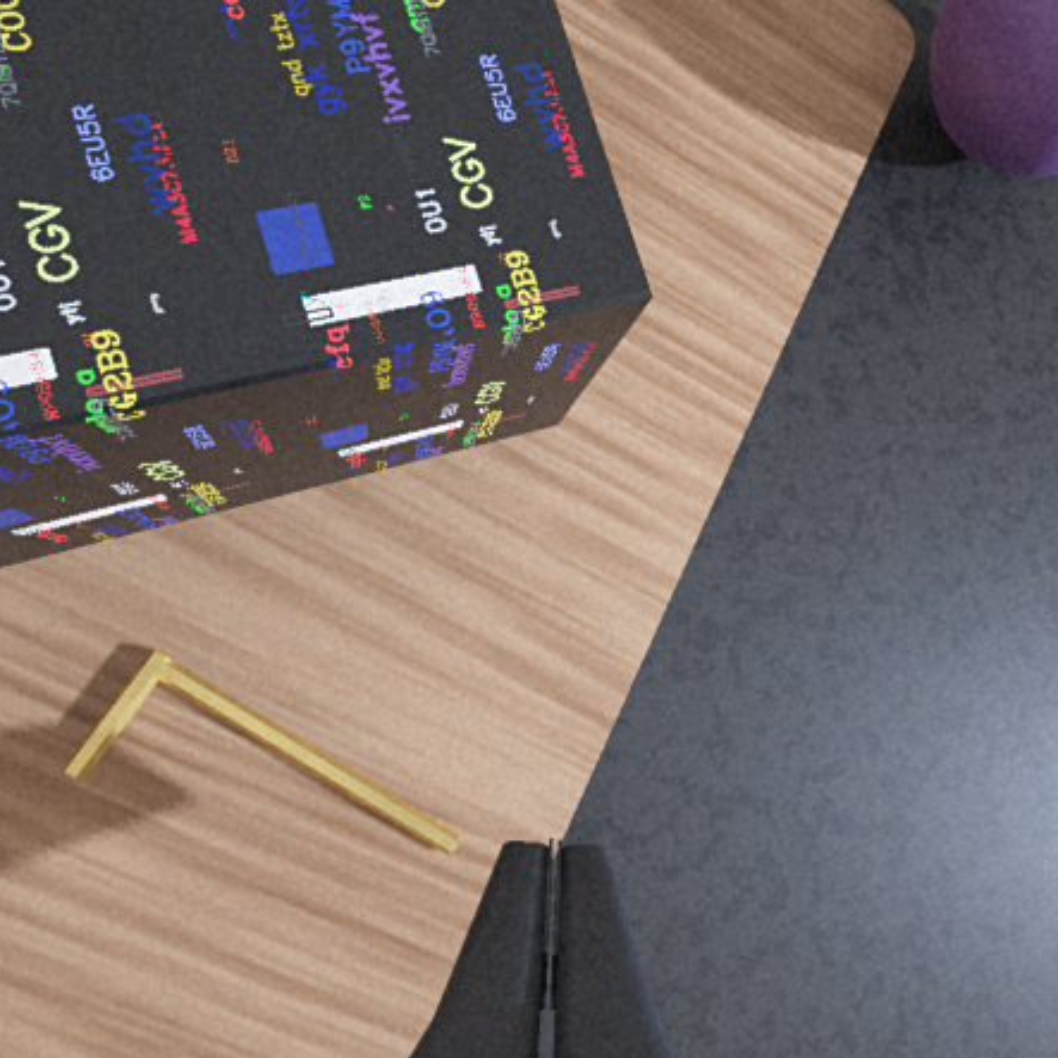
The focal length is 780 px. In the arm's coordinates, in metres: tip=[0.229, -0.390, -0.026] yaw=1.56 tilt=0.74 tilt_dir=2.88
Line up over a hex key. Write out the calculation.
Hex key: pixel (259, 732)
Going straight down, the gripper lands at: (514, 822)
Offset right in the image ≈ -0.048 m
Offset up in the image ≈ 0.016 m
Image right, in the arm's axes = (cos(yaw), sin(yaw)) = (cos(1.56), sin(1.56)) = (0.011, 1.000)
Image up, in the arm's axes = (-sin(yaw), cos(yaw)) = (-1.000, 0.011)
Move = offset right * image right + offset up * image up = -0.048 * (0.011, 1.000) + 0.016 * (-1.000, 0.011) = (-0.017, -0.048) m
Target = tip + move = (0.229, -0.390) + (-0.017, -0.048) = (0.212, -0.438) m
Length of the move = sqrt((-0.017)^2 + (-0.048)^2) = 0.051 m
Lined up before the move (within 0.02 m)? 0.051 >= 0.02, so no
